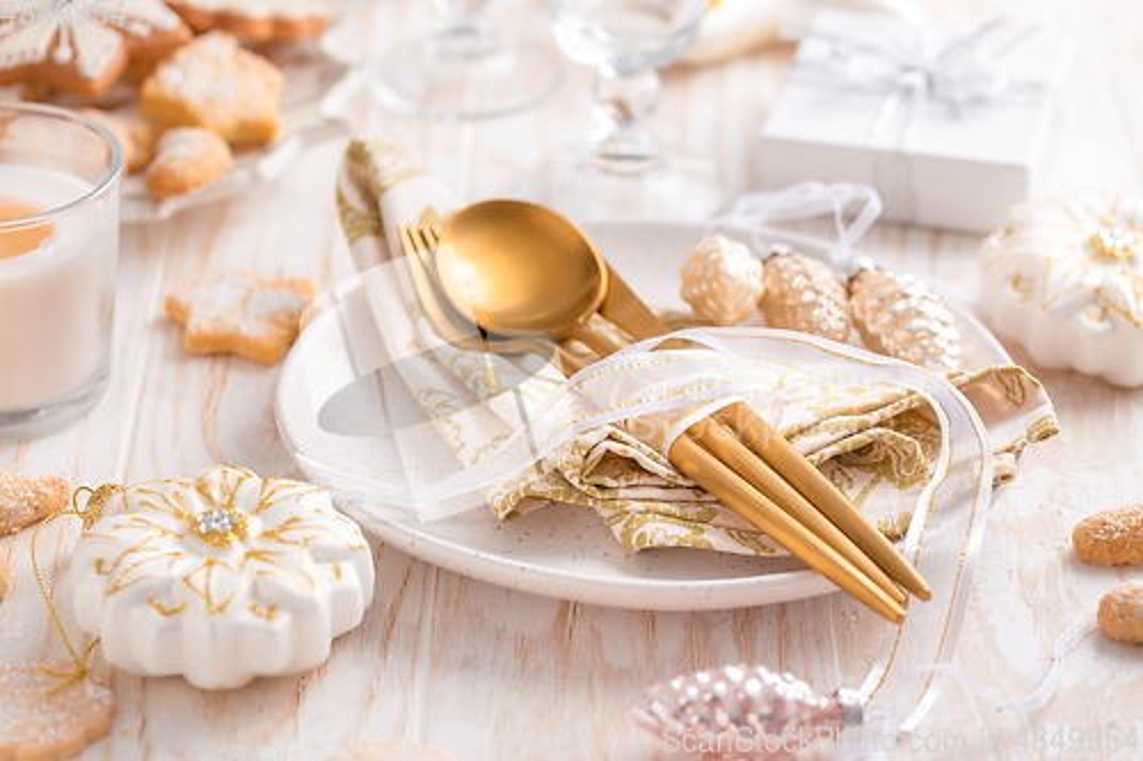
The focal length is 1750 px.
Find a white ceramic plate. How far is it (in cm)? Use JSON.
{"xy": [572, 531], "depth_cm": 52.1}
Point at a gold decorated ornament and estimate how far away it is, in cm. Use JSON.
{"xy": [218, 577], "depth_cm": 46.7}
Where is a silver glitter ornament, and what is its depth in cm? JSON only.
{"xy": [744, 705], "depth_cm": 45.4}
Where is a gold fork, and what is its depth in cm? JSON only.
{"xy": [693, 455], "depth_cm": 50.5}
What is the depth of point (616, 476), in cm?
52.1
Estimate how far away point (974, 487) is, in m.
0.50
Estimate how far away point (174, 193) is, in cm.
67.2
